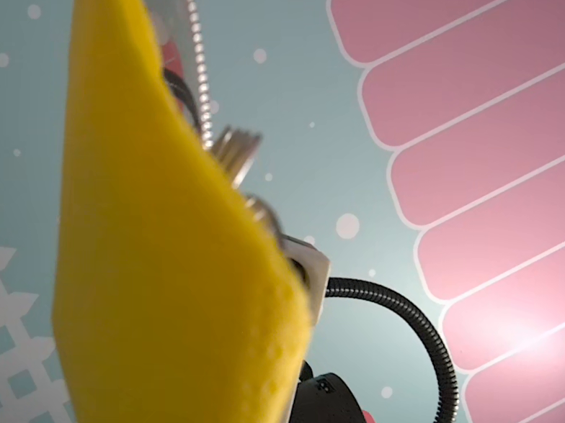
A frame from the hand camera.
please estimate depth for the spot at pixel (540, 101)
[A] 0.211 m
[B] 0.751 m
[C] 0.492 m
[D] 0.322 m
B
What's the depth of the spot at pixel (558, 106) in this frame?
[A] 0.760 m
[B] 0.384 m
A
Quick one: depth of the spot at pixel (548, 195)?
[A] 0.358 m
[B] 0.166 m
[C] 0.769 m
C
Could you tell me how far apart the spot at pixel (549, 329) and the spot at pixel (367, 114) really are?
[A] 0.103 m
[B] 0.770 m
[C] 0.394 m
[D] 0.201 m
C
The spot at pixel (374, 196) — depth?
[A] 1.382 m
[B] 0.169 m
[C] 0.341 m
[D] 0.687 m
D
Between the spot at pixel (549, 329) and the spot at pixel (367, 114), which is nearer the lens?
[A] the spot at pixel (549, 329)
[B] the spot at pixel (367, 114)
B
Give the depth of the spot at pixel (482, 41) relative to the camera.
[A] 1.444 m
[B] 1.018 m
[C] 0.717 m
C
